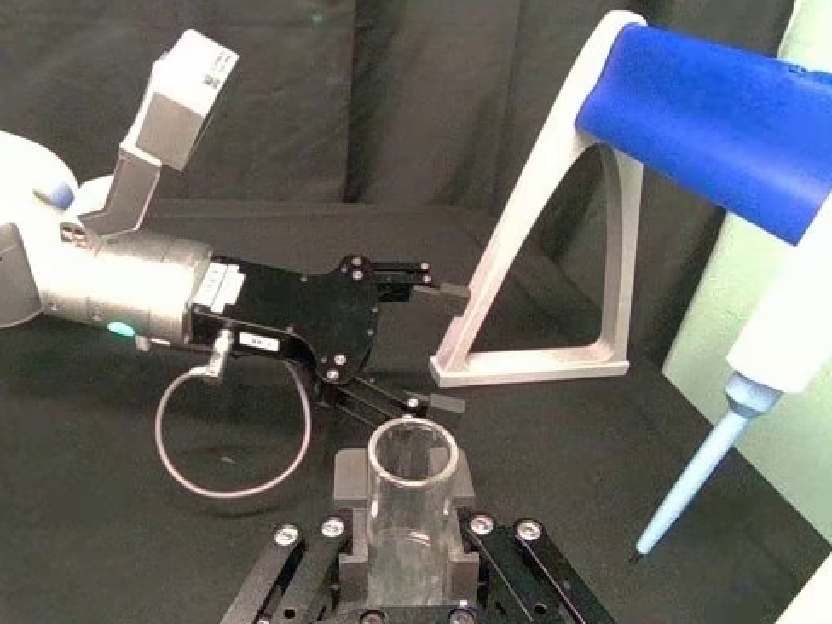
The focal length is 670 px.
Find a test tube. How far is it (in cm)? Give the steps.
Pixel: (410, 452)
Edge pixels: (369, 511), (450, 511)
Size in the image = 450 - 369 = 81 px
Real size ≈ 1.6 cm
Depth = focal length * real size / size in the image = 670 * 1.6 / 81 = 13.2 cm
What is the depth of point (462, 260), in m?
0.722
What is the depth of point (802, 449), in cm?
77.1
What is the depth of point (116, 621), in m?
0.318
